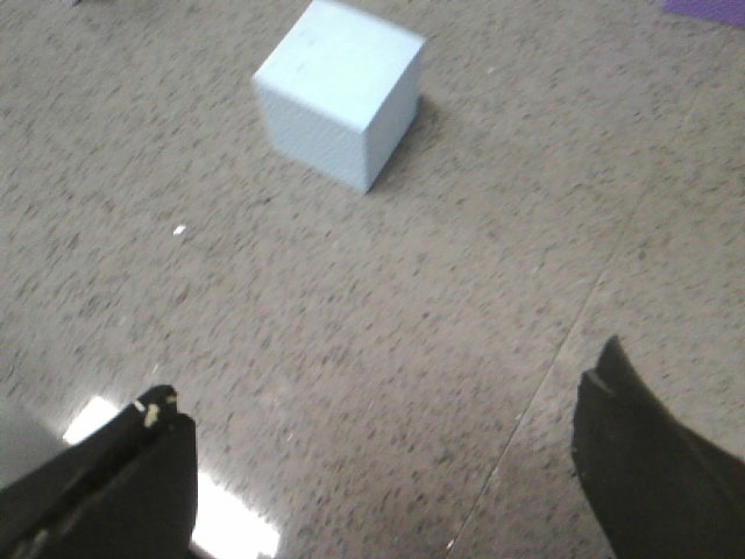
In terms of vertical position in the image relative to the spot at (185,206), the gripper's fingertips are further down.
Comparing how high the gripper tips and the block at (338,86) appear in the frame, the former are lower.
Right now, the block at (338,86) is 183 millimeters from the gripper tips.
